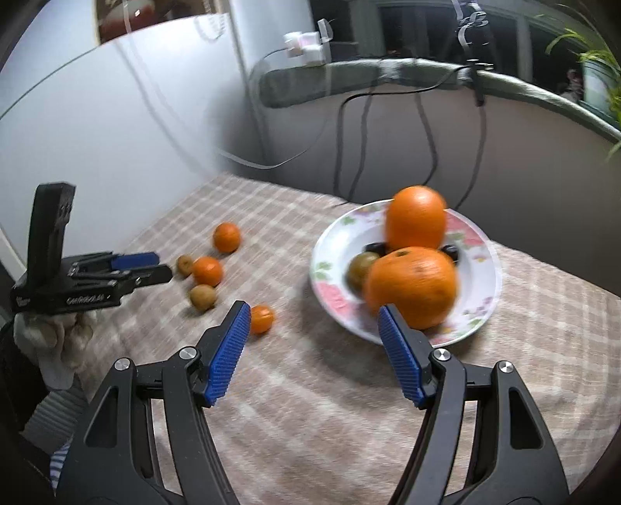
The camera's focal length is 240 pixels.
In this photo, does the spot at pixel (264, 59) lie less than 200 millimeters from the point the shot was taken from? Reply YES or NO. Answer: NO.
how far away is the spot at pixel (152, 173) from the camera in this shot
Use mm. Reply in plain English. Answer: The spot at pixel (152, 173) lies at roughly 376 millimeters from the camera.
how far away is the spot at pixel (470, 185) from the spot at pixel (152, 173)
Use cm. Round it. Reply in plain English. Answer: The spot at pixel (152, 173) and the spot at pixel (470, 185) are 58 centimeters apart.
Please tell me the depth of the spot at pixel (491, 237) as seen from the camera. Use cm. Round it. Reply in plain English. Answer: The range from the camera to the spot at pixel (491, 237) is 34 centimeters.
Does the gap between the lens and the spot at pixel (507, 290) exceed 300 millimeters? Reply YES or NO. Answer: NO.
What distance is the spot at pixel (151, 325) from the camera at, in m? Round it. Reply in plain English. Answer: The estimated depth of the spot at pixel (151, 325) from the camera is 0.22 meters.
